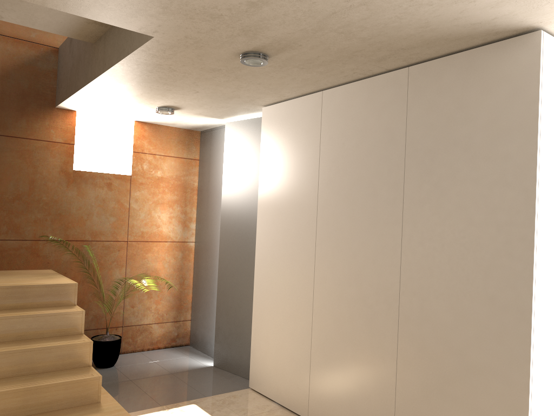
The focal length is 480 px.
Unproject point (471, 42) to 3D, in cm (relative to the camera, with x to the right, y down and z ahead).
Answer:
(105, -90, 260)

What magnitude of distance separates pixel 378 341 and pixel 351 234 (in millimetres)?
724

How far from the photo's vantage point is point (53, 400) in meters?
3.13

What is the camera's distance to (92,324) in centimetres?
498

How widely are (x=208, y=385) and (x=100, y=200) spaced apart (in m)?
2.19

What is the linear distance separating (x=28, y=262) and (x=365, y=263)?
330 cm

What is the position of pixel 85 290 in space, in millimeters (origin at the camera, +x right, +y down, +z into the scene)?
(-1966, 842, 4931)

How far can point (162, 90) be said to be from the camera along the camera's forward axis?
392 centimetres

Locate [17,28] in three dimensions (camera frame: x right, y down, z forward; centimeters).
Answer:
(-250, -173, 463)

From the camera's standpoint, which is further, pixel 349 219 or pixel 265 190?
pixel 265 190

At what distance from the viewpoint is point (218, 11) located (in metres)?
2.35

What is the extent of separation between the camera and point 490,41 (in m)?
2.58

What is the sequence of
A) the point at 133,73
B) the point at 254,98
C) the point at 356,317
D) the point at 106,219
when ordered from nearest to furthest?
the point at 356,317 → the point at 133,73 → the point at 254,98 → the point at 106,219

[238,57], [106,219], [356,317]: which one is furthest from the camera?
[106,219]

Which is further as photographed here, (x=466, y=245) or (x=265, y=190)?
(x=265, y=190)

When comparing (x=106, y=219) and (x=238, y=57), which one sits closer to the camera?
(x=238, y=57)

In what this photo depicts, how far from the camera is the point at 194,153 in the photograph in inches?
223

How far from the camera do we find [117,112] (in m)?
4.87

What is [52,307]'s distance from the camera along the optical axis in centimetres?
379

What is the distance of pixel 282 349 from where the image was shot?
3.87m

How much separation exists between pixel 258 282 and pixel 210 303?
1.30 metres

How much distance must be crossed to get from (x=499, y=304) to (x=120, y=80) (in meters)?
3.02

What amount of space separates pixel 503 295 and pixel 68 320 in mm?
3027
